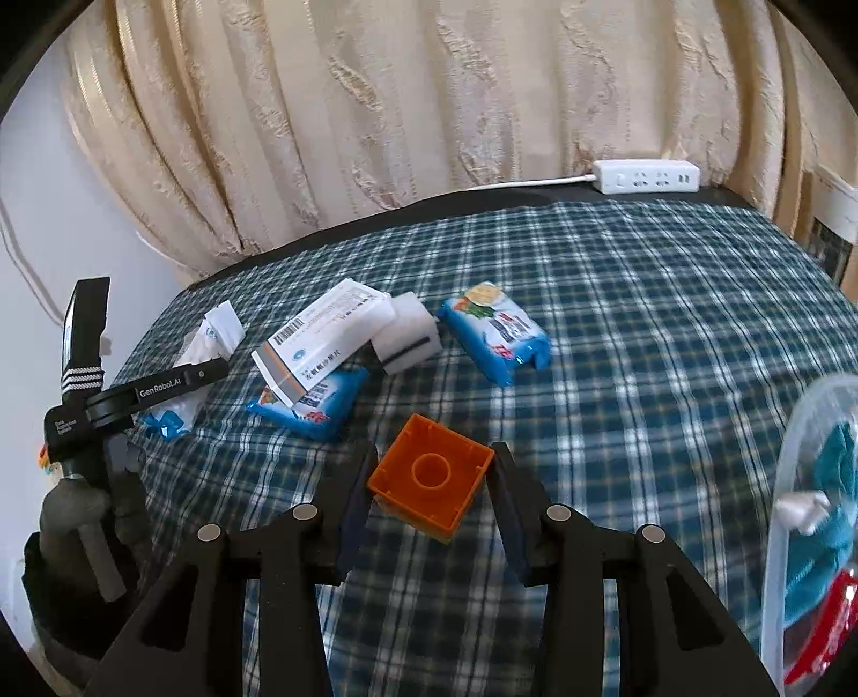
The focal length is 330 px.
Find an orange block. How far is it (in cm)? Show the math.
Location: (427, 480)
Endpoints: (386, 453), (472, 498)
Size in the image = sqrt((472 - 386)^2 + (498 - 453)^2) = 97 px
Physical size: about 3.1 cm
Depth = focal length * physical size / size in the image = 330 * 3.1 / 97 = 10.5 cm
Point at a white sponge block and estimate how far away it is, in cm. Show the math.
Location: (409, 340)
Endpoints: (373, 347), (432, 316)
Size in the image = sqrt((432 - 373)^2 + (347 - 316)^2) = 67 px
Physical size: about 4.6 cm
Depth = focal length * physical size / size in the image = 330 * 4.6 / 67 = 22.7 cm
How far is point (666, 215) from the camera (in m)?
0.296
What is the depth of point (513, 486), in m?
0.086
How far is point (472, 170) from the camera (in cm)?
41.5
